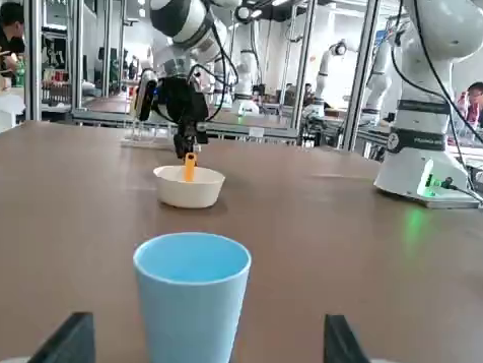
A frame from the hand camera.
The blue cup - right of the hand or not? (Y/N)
N.
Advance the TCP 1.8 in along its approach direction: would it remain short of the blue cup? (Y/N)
Y.
